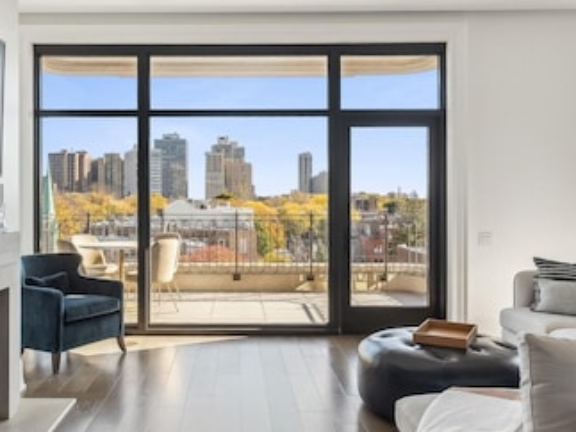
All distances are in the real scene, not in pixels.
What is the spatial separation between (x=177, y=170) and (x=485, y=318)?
3.23 m

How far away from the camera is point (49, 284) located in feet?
16.9

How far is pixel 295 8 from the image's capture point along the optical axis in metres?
5.88

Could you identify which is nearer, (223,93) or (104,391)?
(104,391)

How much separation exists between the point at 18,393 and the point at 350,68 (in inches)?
163

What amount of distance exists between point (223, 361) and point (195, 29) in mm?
3063

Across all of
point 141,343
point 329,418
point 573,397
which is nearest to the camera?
point 573,397

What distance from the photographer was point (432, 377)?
11.3 feet

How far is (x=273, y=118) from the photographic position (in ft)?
20.3

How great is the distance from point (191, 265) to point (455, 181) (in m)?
2.65

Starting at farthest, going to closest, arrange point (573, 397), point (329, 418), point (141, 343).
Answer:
point (141, 343)
point (329, 418)
point (573, 397)

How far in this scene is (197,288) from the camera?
629cm

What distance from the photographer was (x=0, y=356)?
3.54 metres

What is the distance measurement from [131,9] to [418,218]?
330 centimetres

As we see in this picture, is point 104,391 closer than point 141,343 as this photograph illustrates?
Yes

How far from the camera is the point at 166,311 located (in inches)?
243

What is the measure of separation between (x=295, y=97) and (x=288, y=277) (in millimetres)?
1752

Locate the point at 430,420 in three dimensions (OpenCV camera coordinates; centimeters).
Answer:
(51, 73, 226)

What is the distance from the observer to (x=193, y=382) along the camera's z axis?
4347mm

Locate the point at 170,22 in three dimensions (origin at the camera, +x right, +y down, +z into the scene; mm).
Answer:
(-1088, -1775, 5979)

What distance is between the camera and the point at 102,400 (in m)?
3.94

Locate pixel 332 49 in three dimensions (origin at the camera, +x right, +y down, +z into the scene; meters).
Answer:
(0.42, -1.58, 6.20)

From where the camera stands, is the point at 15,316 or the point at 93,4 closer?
the point at 15,316
